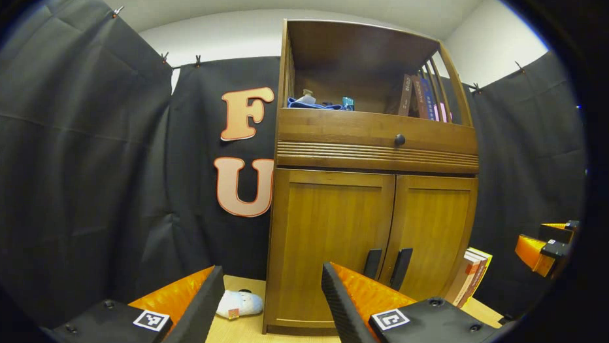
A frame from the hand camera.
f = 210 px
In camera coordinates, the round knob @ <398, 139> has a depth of 45 cm.
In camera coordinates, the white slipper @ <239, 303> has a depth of 57 cm.
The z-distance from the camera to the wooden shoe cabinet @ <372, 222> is 46 cm.
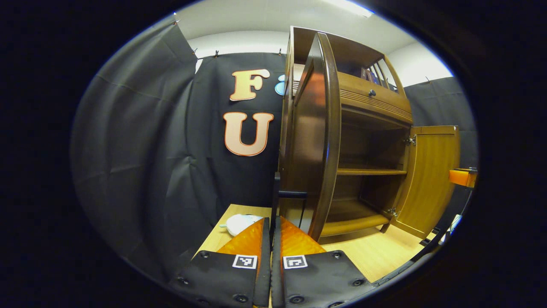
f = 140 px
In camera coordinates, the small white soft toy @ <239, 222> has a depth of 51 cm.
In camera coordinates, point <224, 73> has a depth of 87 cm.
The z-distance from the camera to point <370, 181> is 67 cm.
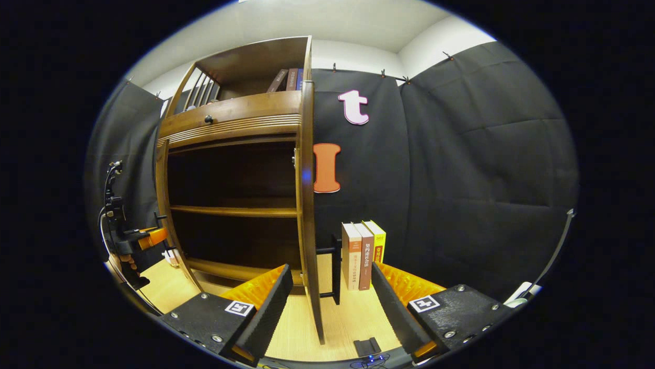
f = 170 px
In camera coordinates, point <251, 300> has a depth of 7 cm.
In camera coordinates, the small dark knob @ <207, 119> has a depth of 38 cm.
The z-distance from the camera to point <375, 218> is 109 cm.
